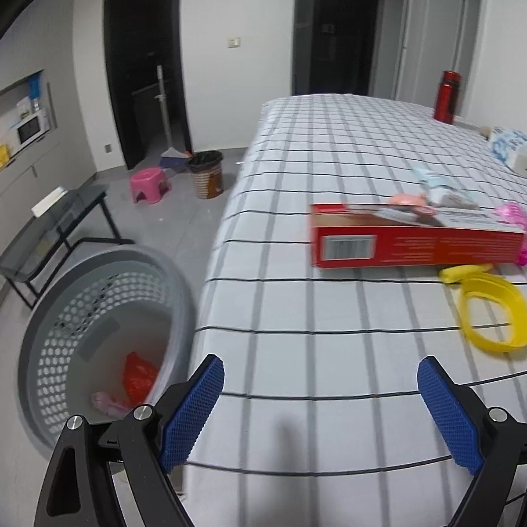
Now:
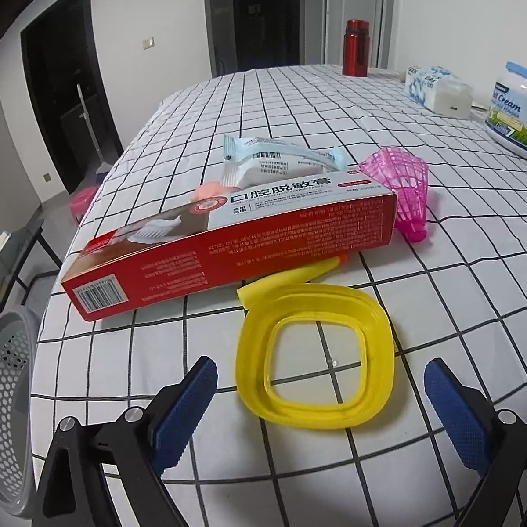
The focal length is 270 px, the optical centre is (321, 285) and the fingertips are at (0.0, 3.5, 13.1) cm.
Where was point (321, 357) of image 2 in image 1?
[490, 317]
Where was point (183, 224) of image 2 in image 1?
[421, 218]
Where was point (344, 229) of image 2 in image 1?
[501, 247]
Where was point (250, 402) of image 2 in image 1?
[469, 333]
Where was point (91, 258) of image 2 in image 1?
[342, 218]
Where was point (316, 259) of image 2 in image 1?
[482, 262]
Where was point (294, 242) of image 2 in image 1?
[480, 248]
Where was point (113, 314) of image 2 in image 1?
[348, 266]
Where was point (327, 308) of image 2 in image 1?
[490, 292]
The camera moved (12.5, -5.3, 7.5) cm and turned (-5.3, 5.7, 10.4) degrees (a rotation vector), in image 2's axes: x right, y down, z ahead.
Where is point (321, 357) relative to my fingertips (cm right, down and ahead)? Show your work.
Same point in image 1: (490, 317)
Lens distortion: too large to triangulate
Estimated depth ≈ 13.5 cm
Right of the camera = (x − centre x) × depth ÷ focal length = (321 − 321) × 13.5 ÷ 270 = 0.0 cm
Down from the camera = (y − centre y) × depth ÷ focal length = (357 − 285) × 13.5 ÷ 270 = 3.6 cm
From the fingertips = (right, down, depth) − fingertips = (0.0, 3.6, 13.5) − (0.0, 3.5, 13.1) = (0.0, 0.1, 0.4) cm
Between the fingers? yes
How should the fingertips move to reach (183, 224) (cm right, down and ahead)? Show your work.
Same point in image 1: (421, 218)
Lens distortion: too large to triangulate
Estimated depth ≈ 13.2 cm
Right of the camera ≈ -7.6 cm
Down from the camera ≈ -3.4 cm
From the fingertips = (right, down, depth) − fingertips = (-7.6, -3.4, 13.2) − (0.0, 3.5, 13.1) = (-7.6, -6.9, 0.1) cm
Between the fingers? no
